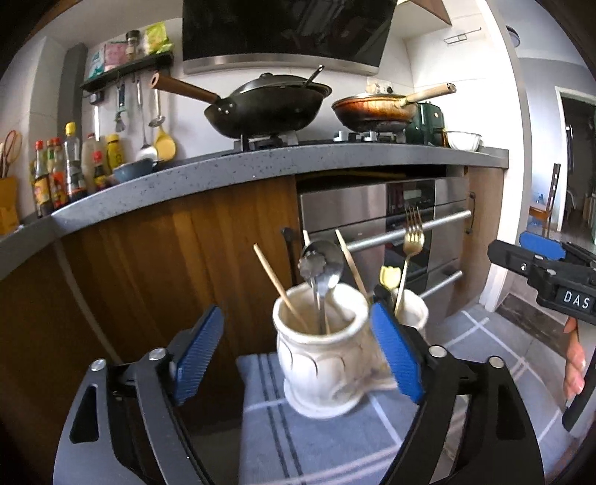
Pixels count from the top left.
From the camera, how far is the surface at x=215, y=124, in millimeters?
535 mm.
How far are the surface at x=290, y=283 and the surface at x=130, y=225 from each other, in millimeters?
315 mm.
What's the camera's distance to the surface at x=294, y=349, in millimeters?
181 mm.
